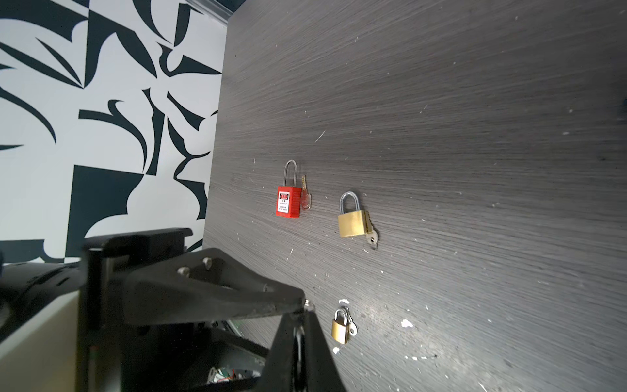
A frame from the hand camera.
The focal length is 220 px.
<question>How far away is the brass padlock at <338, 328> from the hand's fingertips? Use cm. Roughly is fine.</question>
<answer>21 cm</answer>
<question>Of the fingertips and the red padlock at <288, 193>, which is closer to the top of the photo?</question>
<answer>The red padlock at <288, 193></answer>
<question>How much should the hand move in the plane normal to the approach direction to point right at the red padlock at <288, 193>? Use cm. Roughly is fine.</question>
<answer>Left 1 cm; down 6 cm</answer>
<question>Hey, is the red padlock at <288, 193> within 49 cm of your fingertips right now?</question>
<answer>Yes</answer>
